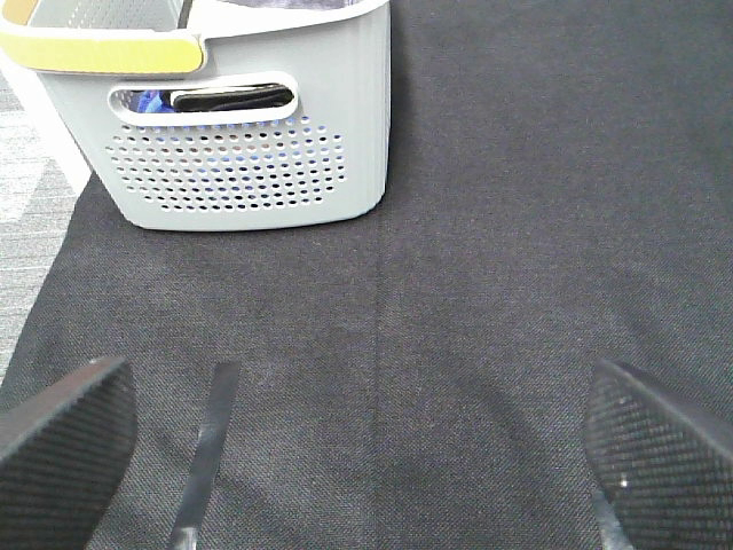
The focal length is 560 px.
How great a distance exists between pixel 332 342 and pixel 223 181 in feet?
0.466

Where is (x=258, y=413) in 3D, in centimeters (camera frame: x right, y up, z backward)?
(-6.8, -10.5, -36.5)

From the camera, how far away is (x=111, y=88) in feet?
1.147

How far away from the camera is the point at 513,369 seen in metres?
0.376

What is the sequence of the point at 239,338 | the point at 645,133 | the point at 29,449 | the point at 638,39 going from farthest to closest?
the point at 638,39 > the point at 645,133 > the point at 239,338 > the point at 29,449

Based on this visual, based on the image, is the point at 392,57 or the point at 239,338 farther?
the point at 392,57

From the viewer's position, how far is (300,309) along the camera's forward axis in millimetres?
416

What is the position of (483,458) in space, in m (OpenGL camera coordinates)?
(0.071, -0.125, -0.340)

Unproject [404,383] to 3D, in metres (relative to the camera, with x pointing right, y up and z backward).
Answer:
(0.027, -0.088, -0.374)

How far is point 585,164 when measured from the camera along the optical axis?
1.622ft

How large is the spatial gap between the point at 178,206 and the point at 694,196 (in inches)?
16.36

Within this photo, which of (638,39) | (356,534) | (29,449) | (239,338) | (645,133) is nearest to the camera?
(29,449)

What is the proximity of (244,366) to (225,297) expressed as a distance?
63 mm

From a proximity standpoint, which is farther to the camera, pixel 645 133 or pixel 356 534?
pixel 645 133

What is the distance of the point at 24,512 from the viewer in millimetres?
75

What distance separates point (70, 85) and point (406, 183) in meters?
0.262

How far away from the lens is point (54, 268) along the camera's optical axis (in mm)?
458

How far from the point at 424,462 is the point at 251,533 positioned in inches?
4.17

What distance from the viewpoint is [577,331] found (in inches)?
15.44

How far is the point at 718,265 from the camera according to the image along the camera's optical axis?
1.387ft

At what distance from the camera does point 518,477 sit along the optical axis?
33.2 cm

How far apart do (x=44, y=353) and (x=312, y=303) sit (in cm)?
19.2

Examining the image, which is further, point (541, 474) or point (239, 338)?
point (239, 338)
